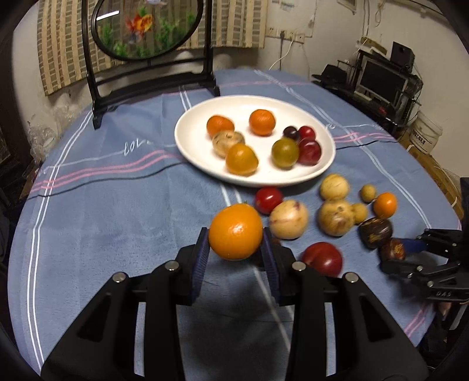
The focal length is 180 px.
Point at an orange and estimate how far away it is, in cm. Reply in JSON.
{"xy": [235, 232], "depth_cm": 10.3}
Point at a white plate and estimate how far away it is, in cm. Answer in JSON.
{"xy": [193, 139], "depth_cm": 27.2}
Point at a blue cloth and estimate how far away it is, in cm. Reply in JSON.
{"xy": [119, 219], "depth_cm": 18.0}
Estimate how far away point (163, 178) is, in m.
0.229
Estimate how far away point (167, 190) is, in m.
0.217
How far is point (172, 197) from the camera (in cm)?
21.0
